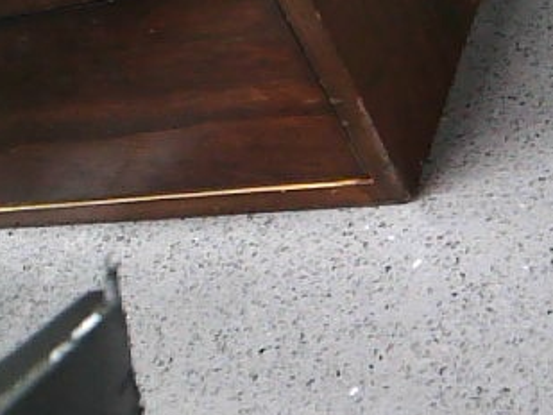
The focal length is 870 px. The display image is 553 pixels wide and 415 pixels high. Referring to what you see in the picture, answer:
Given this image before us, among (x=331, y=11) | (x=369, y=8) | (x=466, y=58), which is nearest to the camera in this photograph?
(x=331, y=11)

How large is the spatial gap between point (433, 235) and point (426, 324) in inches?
1.62

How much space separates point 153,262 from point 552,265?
0.182m

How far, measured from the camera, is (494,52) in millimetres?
400

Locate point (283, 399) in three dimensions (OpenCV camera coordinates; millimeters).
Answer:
(3, 66, 318)

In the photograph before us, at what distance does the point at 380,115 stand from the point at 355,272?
62 millimetres

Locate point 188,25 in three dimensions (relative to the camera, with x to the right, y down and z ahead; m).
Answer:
(-0.032, -0.065, 0.318)

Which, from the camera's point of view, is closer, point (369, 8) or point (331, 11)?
point (331, 11)

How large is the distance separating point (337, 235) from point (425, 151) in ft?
0.168

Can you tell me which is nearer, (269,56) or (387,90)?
(269,56)

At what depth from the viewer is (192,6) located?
310 mm

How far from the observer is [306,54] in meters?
0.310

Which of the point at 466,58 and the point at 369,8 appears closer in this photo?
the point at 369,8

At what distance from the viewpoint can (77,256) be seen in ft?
1.424

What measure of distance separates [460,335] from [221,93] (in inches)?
5.07

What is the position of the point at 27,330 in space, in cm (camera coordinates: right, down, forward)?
(-10.6, 5.2, 41.2)

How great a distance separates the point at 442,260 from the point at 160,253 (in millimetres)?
139

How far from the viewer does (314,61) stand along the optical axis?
0.312 metres

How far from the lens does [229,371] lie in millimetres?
339

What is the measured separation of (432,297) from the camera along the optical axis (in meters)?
0.316

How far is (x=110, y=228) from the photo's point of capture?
0.438 m

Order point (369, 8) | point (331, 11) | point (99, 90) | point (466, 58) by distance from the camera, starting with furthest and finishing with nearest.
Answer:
point (466, 58) → point (99, 90) → point (369, 8) → point (331, 11)

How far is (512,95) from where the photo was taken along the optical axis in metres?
0.372
